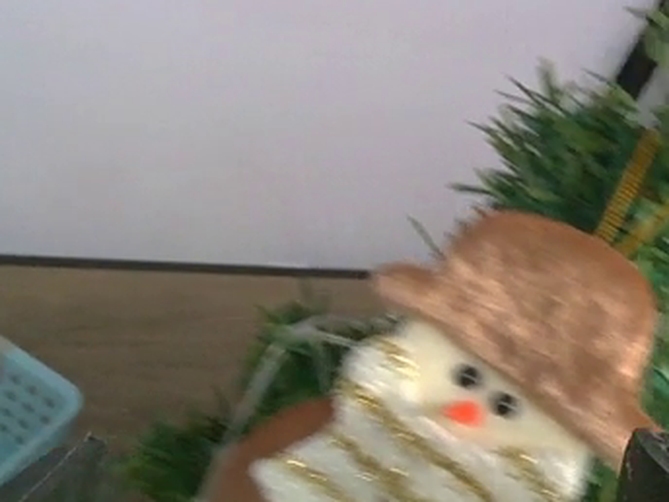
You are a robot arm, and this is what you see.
Pulling the tree to centre it in the picture: is the trailing edge its left or right side?
Answer: right
To push the tree out of the shot without it ever being centred, should the camera turn right or left?
Answer: left
